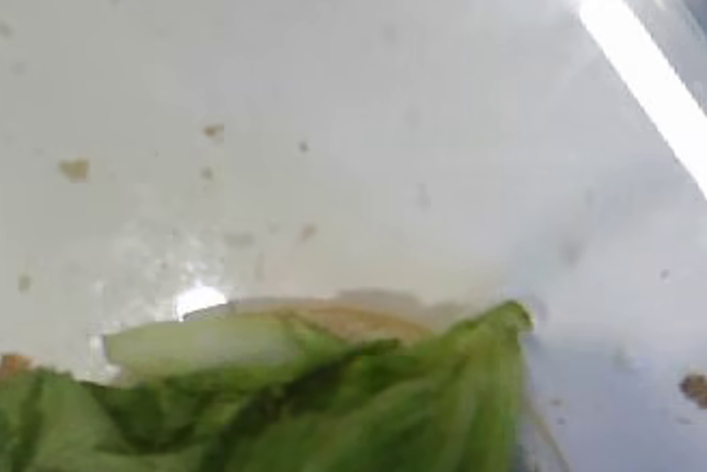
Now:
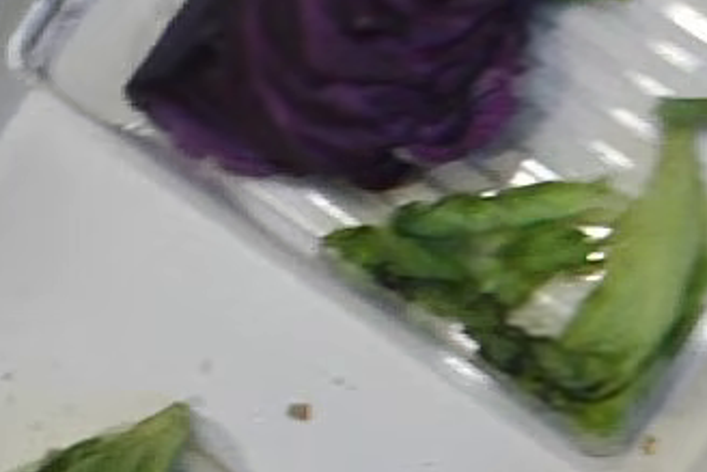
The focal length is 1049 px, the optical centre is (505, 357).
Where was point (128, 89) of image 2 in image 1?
out of view
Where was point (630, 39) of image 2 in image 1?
out of view
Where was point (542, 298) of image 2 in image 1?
out of view
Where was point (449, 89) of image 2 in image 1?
out of view
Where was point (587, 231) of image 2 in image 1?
out of view
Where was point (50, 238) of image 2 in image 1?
out of view
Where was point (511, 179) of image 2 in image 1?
out of view
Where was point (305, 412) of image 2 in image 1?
out of view
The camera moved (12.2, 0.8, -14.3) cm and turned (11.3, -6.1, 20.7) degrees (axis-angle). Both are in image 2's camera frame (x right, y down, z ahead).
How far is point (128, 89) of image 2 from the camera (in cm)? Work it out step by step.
Match in image 1: out of view, so can't triangulate
Estimated depth ≈ 30.6 cm
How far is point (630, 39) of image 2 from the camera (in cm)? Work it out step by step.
Match in image 1: out of view, so can't triangulate
Estimated depth ≈ 30.5 cm
